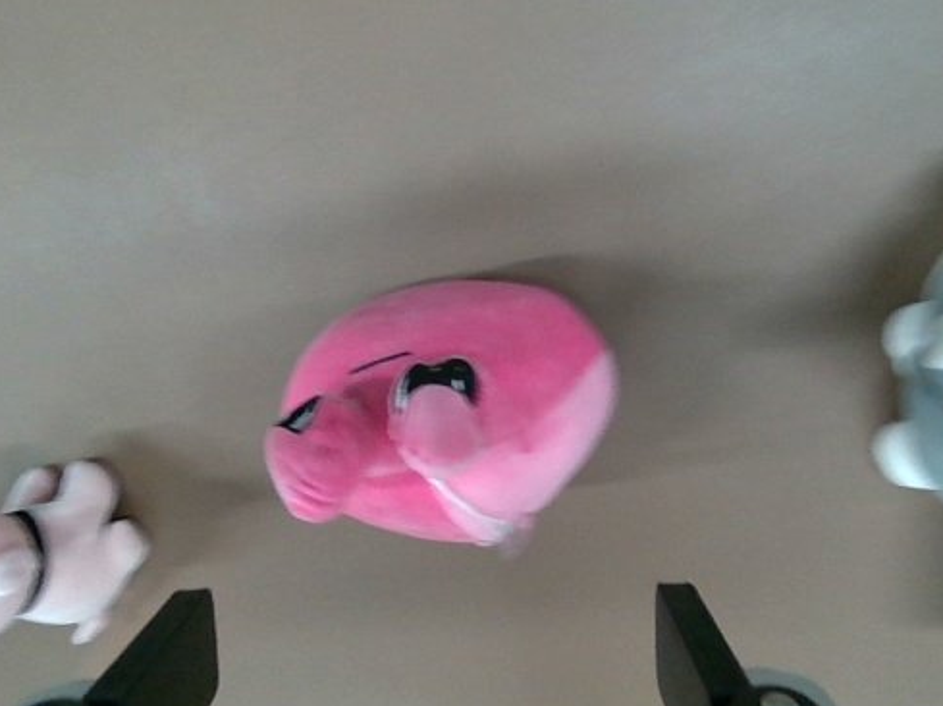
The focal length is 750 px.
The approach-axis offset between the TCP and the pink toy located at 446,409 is 13.6 cm.
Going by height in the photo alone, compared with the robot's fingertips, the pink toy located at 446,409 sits higher.
